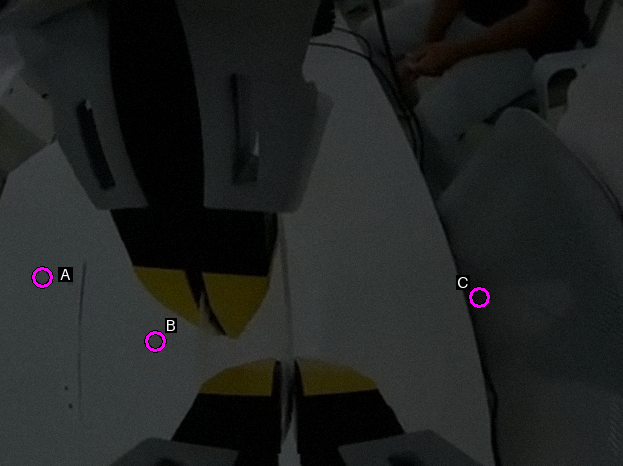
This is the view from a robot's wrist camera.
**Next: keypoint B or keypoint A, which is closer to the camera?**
Keypoint B.

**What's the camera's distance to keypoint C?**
Around 337 millimeters.

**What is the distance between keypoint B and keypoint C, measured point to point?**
Around 416 millimeters.

